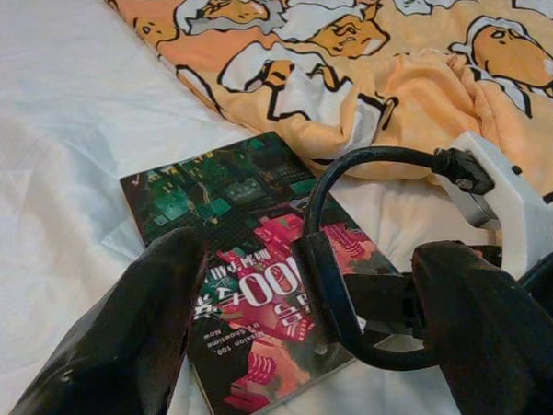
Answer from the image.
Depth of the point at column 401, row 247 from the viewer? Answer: 271 millimetres
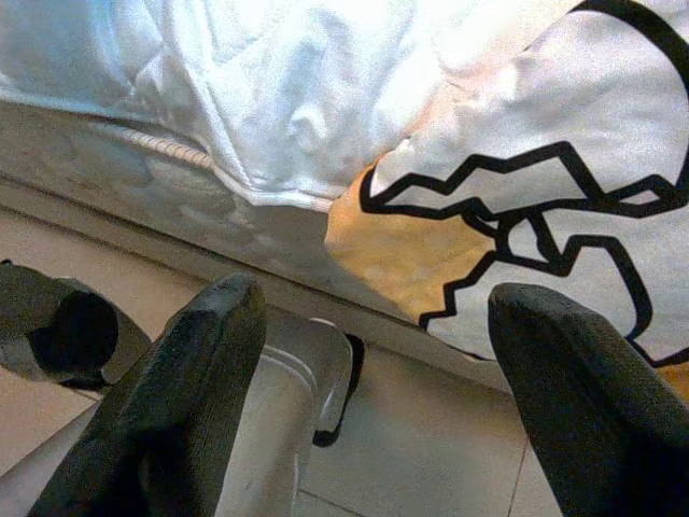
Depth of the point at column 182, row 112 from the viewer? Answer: 251 millimetres
